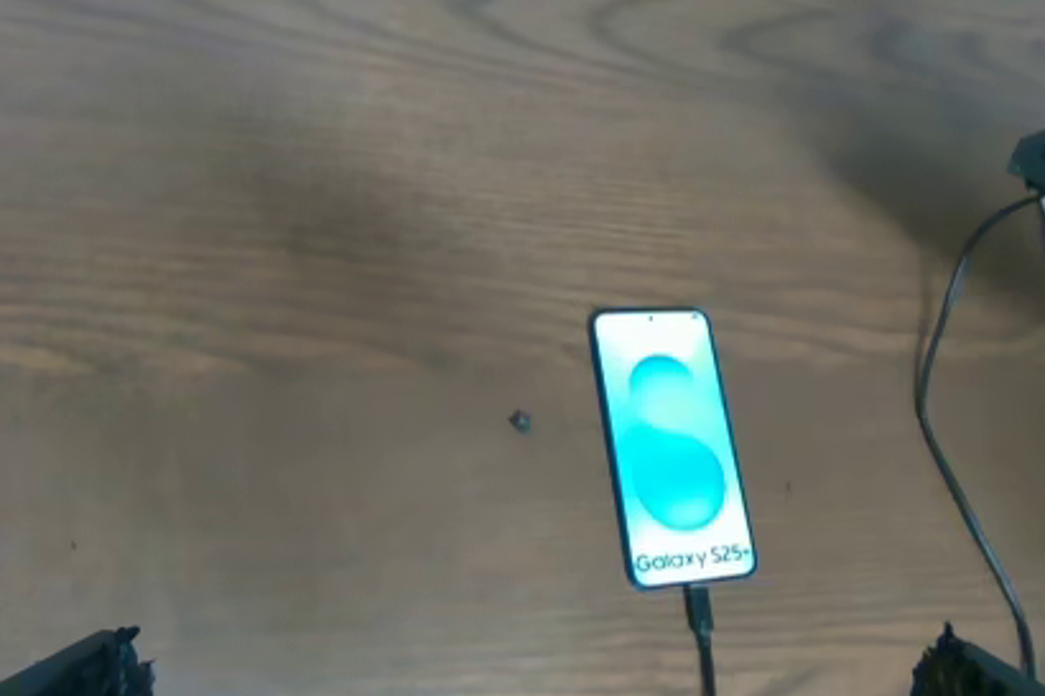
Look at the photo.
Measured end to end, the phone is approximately 15.8 cm.
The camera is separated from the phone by 47.2 cm.
